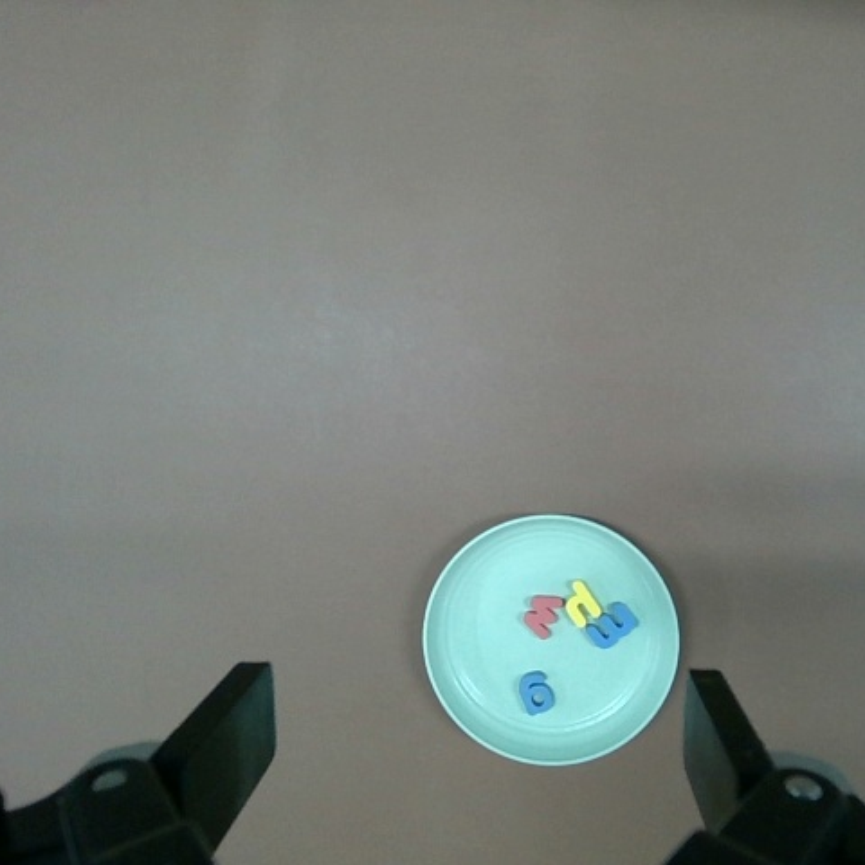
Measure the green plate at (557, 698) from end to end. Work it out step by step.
Real size ≈ 19.9 cm
Opposite edges: (424, 640), (678, 640)
Size in pixels = 678 − 424 = 254 px
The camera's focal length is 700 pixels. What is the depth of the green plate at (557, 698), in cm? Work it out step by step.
Distance from the camera = focal length × real size / size in pixels = 700 × 19.9 / 254 = 54.8 cm
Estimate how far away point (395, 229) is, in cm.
56.1
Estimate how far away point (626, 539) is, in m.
0.562
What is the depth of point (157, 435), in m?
0.577
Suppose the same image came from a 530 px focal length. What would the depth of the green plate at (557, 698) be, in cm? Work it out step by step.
Distance from the camera = focal length × real size / size in pixels = 530 × 19.9 / 254 = 41.5 cm
